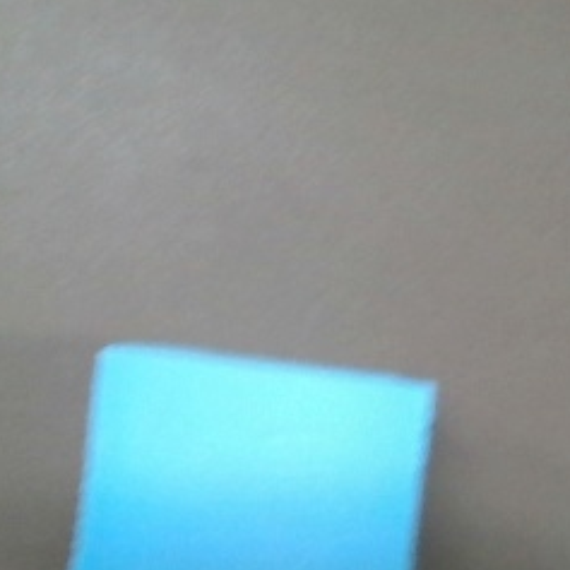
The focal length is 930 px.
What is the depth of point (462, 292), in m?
0.223
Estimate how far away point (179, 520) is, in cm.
16.2
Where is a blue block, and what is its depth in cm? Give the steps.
Position in the image: (248, 484)
Edges: (81, 507), (415, 547)
Apparent size = √((415 - 81)² + (547 - 507)²) = 336 px
Physical size ≈ 5.9 cm
Depth = focal length · physical size / apparent size = 930 · 5.9 / 336 = 16.3 cm
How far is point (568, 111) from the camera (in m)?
0.223
